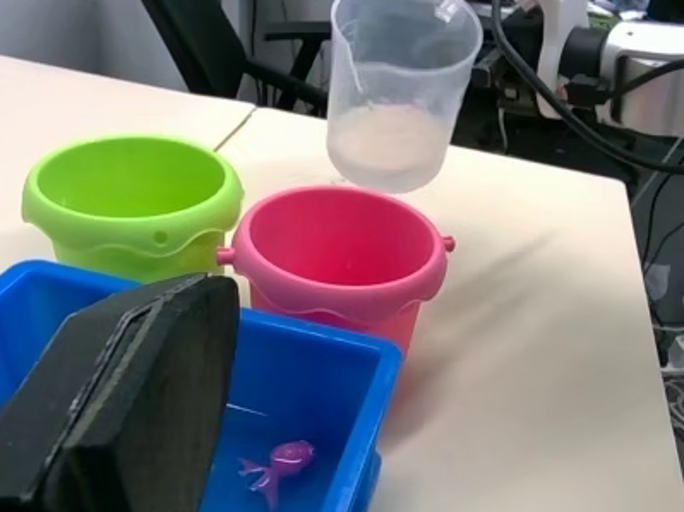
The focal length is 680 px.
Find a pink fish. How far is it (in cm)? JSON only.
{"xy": [292, 458], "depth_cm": 30.5}
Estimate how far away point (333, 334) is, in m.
0.295
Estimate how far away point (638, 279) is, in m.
0.479
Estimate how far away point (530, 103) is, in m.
0.428
